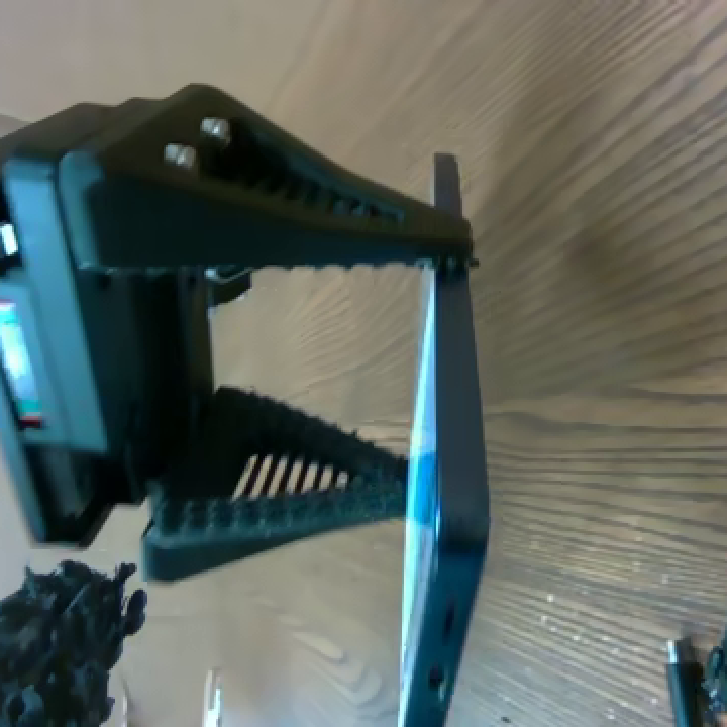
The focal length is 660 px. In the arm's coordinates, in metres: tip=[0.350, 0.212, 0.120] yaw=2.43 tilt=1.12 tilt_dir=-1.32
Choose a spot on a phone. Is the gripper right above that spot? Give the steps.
Phone: pixel (449, 507)
Where the gripper would land: (431, 601)
Gap right in the picture ≈ 0.009 m
Gap up in the picture ≈ 0.014 m
Picture right, in the arm's axes = (cos(yaw), sin(yaw)) = (cos(2.43), sin(2.43)) = (-0.757, 0.653)
Picture up, in the arm's axes = (-sin(yaw), cos(yaw)) = (-0.653, -0.757)
Move = gap right × picture right + gap up × picture up = 0.009 × (-0.757, 0.653) + 0.014 × (-0.653, -0.757) = (-0.016, -0.005) m
Target = tip + move = (0.350, 0.212) + (-0.016, -0.005) = (0.334, 0.207) m
Distance to move = √((-0.016)² + (-0.005)²) = 0.017 m
Lined up (within 0.02 m)? 0.017 < 0.02, so yes
